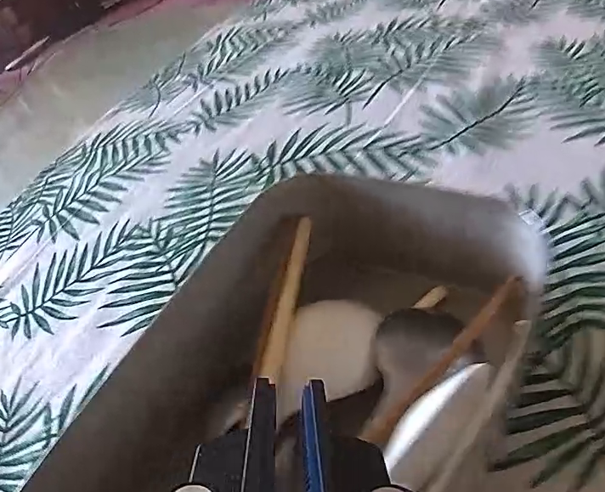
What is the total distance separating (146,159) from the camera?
394 millimetres

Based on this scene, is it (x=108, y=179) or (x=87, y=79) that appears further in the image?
(x=87, y=79)

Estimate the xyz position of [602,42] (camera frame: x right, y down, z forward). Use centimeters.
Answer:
(24.7, -17.0, 35.8)

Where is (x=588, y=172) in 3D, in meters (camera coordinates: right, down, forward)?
(0.156, -0.042, 0.255)

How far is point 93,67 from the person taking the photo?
2.164 feet

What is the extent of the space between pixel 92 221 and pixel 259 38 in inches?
11.44

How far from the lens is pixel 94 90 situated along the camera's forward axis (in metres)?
0.573

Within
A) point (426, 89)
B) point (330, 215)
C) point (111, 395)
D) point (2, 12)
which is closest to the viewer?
point (111, 395)

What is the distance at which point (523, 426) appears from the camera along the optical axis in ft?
0.557

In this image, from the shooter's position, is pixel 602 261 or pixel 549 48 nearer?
pixel 602 261

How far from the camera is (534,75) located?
1.116ft

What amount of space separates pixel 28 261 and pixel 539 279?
328 millimetres

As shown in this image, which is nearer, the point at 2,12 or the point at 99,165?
the point at 99,165

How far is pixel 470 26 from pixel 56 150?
1.343 feet

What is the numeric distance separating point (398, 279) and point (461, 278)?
0.030 m

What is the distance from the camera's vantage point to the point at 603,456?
151 millimetres

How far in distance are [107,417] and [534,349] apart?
0.536 feet

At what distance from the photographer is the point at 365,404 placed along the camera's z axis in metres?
0.177

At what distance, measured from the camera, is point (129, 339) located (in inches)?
10.07

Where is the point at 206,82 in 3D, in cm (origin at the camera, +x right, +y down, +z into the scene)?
(-9.1, -15.8, 47.9)

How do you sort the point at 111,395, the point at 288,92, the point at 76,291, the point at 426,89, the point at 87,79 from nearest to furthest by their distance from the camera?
the point at 111,395 → the point at 76,291 → the point at 426,89 → the point at 288,92 → the point at 87,79

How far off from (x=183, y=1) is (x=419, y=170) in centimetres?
121.1

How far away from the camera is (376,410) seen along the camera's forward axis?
0.173 m
